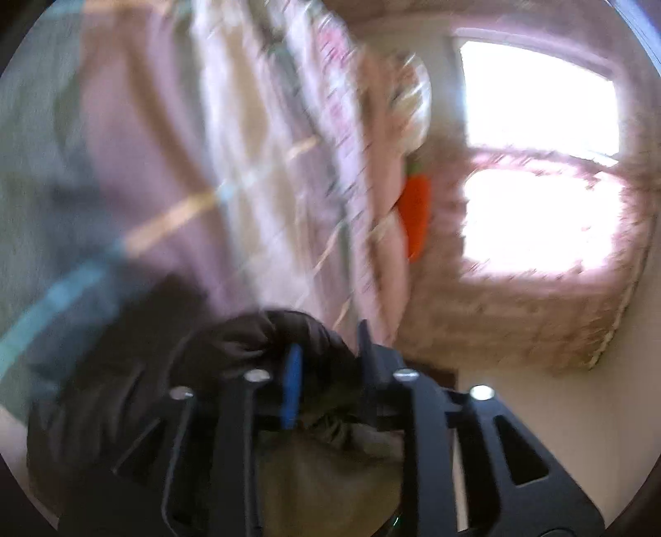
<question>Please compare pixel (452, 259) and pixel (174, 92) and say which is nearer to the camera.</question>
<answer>pixel (174, 92)</answer>
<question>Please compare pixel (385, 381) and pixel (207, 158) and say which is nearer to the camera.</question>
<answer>pixel (385, 381)</answer>
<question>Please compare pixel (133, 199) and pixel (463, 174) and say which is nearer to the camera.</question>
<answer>pixel (133, 199)</answer>
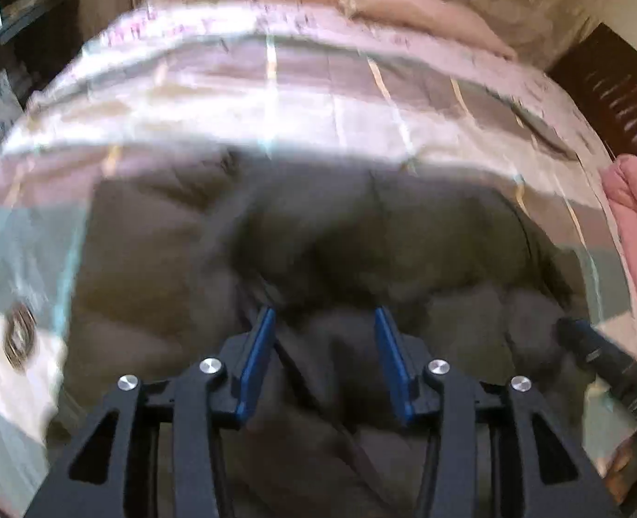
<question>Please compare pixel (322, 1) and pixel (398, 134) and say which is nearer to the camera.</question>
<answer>pixel (398, 134)</answer>
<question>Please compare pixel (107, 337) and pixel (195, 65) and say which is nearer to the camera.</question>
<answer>pixel (107, 337)</answer>
